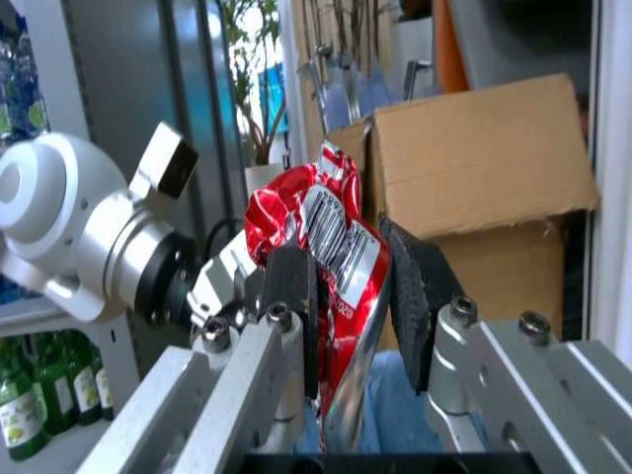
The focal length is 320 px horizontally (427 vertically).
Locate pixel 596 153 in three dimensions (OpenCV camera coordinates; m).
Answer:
(0.443, -0.101, 0.493)

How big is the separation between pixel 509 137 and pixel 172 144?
1.613ft

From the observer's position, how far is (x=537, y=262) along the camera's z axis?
0.567 m

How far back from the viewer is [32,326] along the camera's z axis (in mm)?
548

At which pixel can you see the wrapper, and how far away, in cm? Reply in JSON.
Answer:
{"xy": [322, 238], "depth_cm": 13.0}

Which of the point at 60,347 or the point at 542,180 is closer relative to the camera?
the point at 542,180

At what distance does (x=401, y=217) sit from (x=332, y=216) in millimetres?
378

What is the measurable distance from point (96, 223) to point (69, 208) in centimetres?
2.0

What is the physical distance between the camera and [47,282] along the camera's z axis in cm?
28.0

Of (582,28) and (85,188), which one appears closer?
(85,188)

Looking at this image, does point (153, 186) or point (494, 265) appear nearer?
point (153, 186)

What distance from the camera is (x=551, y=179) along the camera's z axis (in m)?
0.488

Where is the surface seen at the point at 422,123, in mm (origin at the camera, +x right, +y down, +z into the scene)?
(176, -140, 512)

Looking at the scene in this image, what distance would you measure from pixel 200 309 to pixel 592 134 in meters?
0.604

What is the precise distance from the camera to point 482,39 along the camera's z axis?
2.481 feet

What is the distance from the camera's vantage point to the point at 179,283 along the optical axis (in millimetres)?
264

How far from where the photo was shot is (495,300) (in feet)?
1.887

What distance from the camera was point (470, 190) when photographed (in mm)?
493
